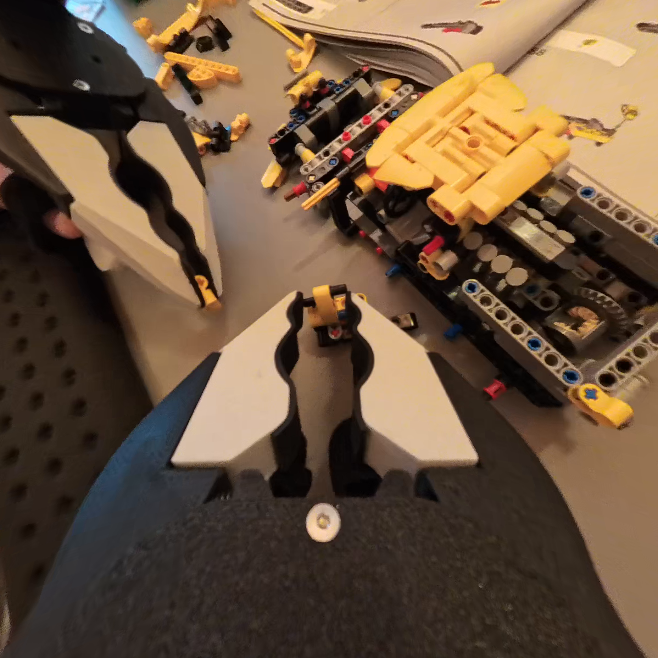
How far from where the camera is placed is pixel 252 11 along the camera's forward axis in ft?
0.887

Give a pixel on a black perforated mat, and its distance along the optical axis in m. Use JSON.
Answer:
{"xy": [36, 390], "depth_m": 0.173}

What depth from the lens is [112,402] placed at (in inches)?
6.51

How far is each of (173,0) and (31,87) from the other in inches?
12.13

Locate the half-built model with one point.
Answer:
[478,221]

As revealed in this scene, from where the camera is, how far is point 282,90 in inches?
9.24

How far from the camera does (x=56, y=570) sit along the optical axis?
4.8 cm

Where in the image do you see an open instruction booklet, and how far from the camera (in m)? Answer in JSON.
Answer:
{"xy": [412, 25], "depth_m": 0.193}

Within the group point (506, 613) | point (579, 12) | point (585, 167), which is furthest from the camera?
point (579, 12)

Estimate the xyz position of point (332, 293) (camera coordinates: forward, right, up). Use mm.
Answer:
(143, 2, 18)

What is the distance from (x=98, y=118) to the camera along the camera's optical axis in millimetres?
146

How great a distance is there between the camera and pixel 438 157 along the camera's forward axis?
0.374 ft

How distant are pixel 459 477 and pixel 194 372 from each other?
0.248 ft

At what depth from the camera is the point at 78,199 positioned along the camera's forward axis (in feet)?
0.393

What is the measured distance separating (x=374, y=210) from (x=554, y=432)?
0.152 meters

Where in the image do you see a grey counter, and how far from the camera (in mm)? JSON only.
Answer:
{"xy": [268, 243], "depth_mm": 197}

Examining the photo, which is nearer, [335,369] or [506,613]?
[506,613]

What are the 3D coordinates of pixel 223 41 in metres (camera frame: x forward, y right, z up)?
(0.257, -0.095, 0.262)

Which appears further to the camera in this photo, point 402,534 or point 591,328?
point 591,328

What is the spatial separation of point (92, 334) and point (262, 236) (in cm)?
12.6

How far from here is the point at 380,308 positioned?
6.70 inches
